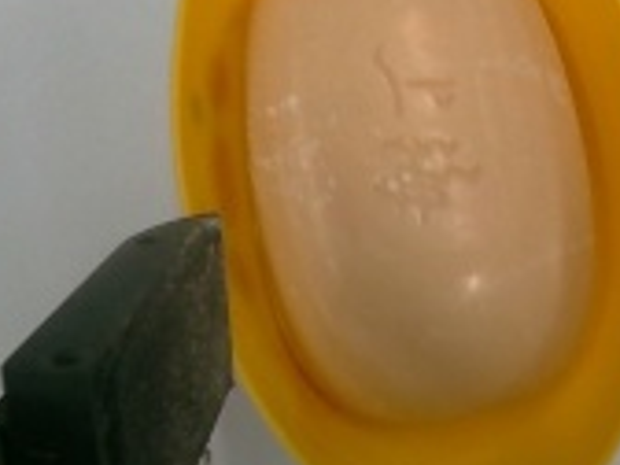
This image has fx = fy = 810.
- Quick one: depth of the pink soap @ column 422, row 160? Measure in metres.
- 0.124 metres
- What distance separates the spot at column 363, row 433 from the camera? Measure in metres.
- 0.134 metres
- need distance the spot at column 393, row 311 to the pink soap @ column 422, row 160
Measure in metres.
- 0.024 metres
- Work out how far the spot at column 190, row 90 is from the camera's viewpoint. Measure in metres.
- 0.150 metres
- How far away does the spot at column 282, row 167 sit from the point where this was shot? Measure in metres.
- 0.131 metres
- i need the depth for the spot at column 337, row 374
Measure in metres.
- 0.130 metres
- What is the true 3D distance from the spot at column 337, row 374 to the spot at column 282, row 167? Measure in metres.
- 0.034 metres
